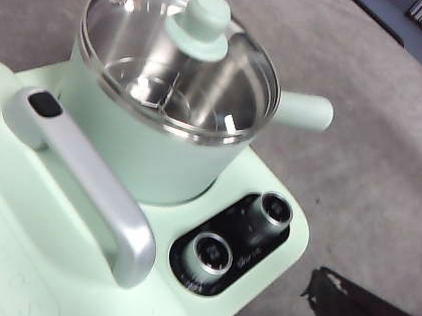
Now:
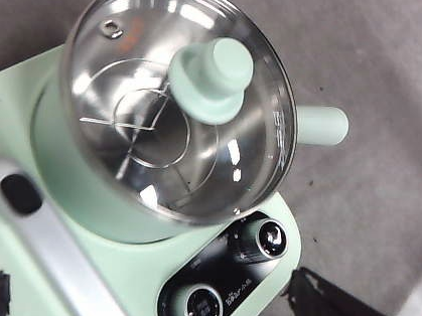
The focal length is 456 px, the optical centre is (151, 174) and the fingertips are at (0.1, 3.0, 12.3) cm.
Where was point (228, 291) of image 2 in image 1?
[238, 255]
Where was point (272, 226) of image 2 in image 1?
[275, 199]
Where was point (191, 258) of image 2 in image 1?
[202, 222]
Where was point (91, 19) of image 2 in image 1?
out of view
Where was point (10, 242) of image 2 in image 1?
[34, 161]
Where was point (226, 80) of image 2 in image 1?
[209, 15]
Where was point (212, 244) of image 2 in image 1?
[220, 214]
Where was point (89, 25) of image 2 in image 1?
[100, 0]
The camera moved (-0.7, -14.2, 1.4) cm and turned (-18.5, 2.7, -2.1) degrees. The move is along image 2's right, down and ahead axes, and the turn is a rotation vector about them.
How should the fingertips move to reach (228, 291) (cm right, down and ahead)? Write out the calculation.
Match in image 1: (238, 255)
Lens distortion: small
Corrected for the turn = (238, 255) rotated by (18.5, -2.7, 2.1) degrees = (215, 109)
Disparity in y = 109 - 291 = -182 px
Pixels from centre = 109 - 174 = -65 px
Depth = (focal length * move down - pixels from centre * move ahead) / disparity = (456 * (-14.2) - (-65) * 1.4) / (-182) = (-6475.2 - (-91)) / (-182) = -6384.2 / (-182) = 35.1 cm
Right of the camera = (x - centre x) * depth / focal length = (228 - 151) * 35.1 / 456 = 5.9 cm
Down from the camera = (y - centre y) * depth / focal length = (291 - 174) * 35.1 / 456 = 9.0 cm
Offset = (right, down, depth) - fingertips = (5.9, 9.0, 35.1) - (0.1, 3.0, 12.3) = (5.8, 6.0, 22.8) cm
Between the fingers? no
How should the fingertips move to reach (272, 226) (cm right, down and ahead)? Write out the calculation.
Match in image 1: (275, 199)
Lens distortion: small
Corrected for the turn = (275, 199) rotated by (18.5, -2.7, 2.1) degrees = (258, 54)
Disparity in y = 54 - 226 = -172 px
Pixels from centre = 54 - 174 = -120 px
Depth = (focal length * move down - pixels from centre * move ahead) / disparity = (456 * (-14.2) - (-120) * 1.4) / (-172) = (-6475.2 - (-168)) / (-172) = -6307.2 / (-172) = 36.7 cm
Right of the camera = (x - centre x) * depth / focal length = (272 - 151) * 36.7 / 456 = 9.7 cm
Down from the camera = (y - centre y) * depth / focal length = (226 - 174) * 36.7 / 456 = 4.2 cm
Offset = (right, down, depth) - fingertips = (9.7, 4.2, 36.7) - (0.1, 3.0, 12.3) = (9.6, 1.2, 24.4) cm
Between the fingers? no
